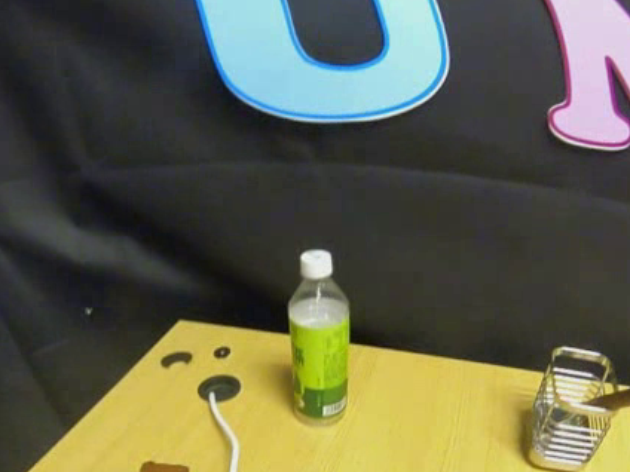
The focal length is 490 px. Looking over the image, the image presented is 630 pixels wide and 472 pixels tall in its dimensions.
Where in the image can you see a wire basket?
(569, 408)

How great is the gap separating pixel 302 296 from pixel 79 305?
525 mm

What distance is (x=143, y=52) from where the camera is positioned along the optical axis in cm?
61.4

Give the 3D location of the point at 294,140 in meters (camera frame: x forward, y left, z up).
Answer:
(0.632, 0.019, 0.144)

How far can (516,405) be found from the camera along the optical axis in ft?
1.743

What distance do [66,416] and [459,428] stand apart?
0.748m

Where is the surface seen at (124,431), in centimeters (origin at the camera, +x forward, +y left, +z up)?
(51.1, 22.7, -26.9)

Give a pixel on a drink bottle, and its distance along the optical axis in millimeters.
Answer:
(320, 340), 482 millimeters

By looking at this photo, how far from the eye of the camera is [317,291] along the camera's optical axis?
479 mm

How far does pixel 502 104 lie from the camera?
0.543 metres

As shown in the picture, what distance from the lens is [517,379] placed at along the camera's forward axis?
0.583 metres

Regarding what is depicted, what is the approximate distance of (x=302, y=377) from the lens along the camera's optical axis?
50.8 cm

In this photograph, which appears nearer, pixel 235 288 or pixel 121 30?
pixel 121 30

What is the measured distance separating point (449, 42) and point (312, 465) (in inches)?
22.50

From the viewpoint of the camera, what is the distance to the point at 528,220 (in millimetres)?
587

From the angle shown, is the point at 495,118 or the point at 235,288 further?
the point at 235,288

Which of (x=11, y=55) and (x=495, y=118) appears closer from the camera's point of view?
(x=495, y=118)

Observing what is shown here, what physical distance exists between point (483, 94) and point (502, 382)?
40.1 cm

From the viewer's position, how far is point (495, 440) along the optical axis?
1.564ft
